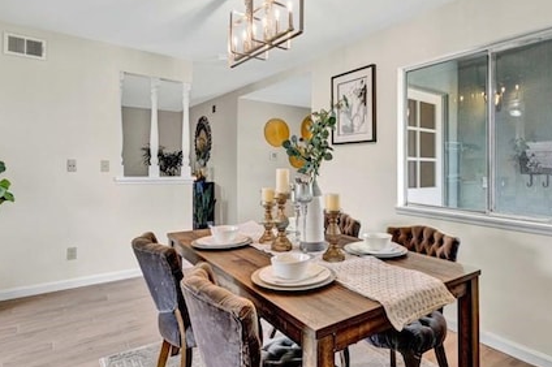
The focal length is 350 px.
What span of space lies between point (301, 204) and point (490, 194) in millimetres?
1546

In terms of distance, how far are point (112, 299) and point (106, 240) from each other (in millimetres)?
780

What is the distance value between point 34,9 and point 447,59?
137 inches

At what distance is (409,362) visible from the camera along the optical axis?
153 cm

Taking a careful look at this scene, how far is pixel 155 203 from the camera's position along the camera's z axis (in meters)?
4.41

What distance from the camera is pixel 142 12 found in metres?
3.10

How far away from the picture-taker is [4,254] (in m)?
3.72

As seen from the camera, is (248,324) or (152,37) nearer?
(248,324)

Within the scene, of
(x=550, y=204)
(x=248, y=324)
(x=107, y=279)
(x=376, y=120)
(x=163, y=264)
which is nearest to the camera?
(x=248, y=324)

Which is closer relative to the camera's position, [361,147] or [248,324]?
[248,324]

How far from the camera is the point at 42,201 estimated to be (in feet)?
12.6

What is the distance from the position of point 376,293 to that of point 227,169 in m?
5.59

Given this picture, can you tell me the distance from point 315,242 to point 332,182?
2012 millimetres

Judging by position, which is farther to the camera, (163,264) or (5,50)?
(5,50)

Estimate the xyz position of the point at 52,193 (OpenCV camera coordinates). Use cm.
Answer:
(-215, 7, 387)

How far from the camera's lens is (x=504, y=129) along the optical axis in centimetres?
231

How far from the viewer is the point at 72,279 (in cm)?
399

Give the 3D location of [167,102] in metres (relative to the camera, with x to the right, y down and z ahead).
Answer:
(-2.03, -1.61, 7.11)

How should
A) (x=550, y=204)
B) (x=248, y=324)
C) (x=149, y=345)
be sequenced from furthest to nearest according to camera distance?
(x=149, y=345)
(x=550, y=204)
(x=248, y=324)

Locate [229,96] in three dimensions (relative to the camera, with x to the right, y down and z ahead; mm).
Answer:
(-785, -1609, 6545)

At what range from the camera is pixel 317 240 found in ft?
6.17

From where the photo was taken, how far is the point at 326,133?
170cm

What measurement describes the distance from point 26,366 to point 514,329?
10.3ft
